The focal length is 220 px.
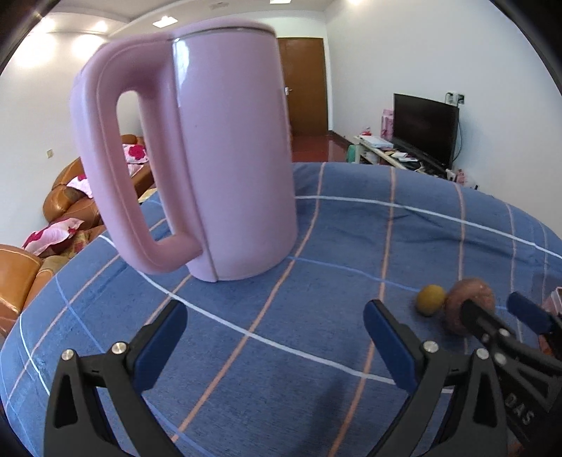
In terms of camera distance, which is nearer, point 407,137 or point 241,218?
point 241,218

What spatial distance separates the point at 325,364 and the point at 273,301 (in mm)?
68

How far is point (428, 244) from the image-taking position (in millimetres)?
186

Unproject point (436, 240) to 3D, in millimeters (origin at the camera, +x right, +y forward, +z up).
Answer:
(174, 183, -1)

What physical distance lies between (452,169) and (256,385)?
1.63m

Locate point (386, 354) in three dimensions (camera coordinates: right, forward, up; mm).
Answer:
(50, 77, -51)

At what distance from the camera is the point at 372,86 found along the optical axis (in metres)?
1.92

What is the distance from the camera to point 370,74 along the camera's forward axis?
1860 mm

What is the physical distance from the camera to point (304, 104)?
346.7 centimetres

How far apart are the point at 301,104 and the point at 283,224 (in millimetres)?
4176

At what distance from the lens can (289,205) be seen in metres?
0.20

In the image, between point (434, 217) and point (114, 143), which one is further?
point (434, 217)

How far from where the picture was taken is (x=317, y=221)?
0.819 ft

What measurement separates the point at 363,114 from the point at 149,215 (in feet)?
9.82

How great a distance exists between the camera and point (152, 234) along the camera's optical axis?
0.764ft

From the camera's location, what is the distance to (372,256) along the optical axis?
20.0 cm

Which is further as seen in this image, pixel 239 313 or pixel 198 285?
pixel 198 285
